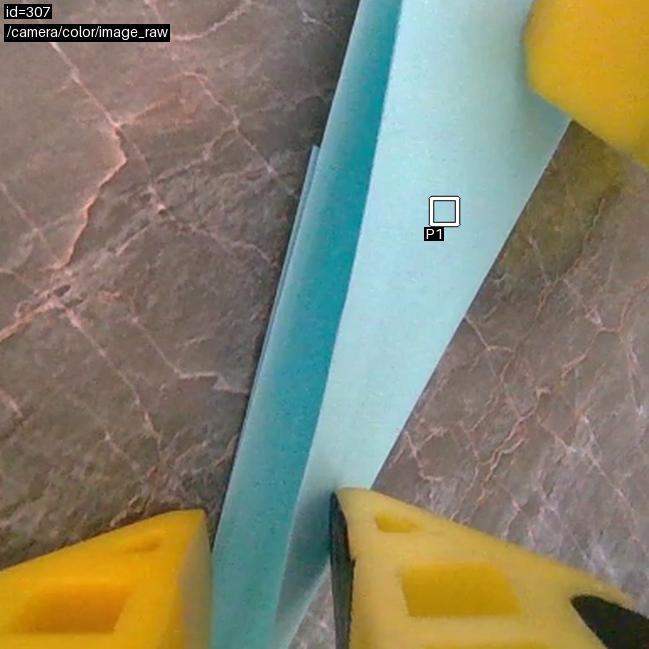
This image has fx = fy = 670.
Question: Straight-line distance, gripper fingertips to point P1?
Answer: 56mm

